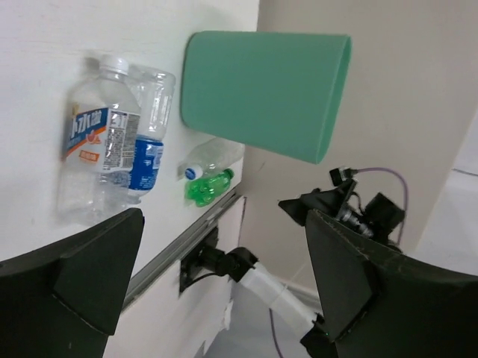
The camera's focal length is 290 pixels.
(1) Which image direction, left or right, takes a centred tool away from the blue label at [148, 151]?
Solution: right
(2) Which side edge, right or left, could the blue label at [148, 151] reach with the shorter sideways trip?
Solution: left
